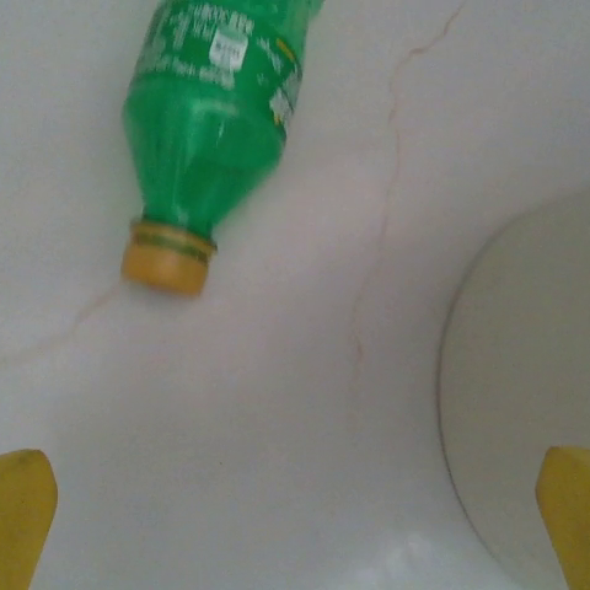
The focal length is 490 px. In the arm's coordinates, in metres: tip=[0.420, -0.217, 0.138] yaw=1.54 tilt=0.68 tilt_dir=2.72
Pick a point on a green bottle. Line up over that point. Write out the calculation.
Green bottle: pixel (215, 117)
Spot straight below the gripper: (216, 423)
Error right in the image ≈ -0.009 m
Error up in the image ≈ 0.105 m
Image right, in the arm's axes = (cos(yaw), sin(yaw)) = (cos(1.54), sin(1.54)) = (0.031, 1.000)
Image up, in the arm's axes = (-sin(yaw), cos(yaw)) = (-1.000, 0.031)
Move = error right × image right + error up × image up = -0.009 × (0.031, 1.000) + 0.105 × (-1.000, 0.031) = (-0.105, -0.006) m
New position = tip + move = (0.420, -0.217) + (-0.105, -0.006) = (0.315, -0.223) m
Length of the move = √((-0.105)² + (-0.006)²) = 0.105 m
Lined up already (within 0.02 m)? 0.105 ≥ 0.02, so no
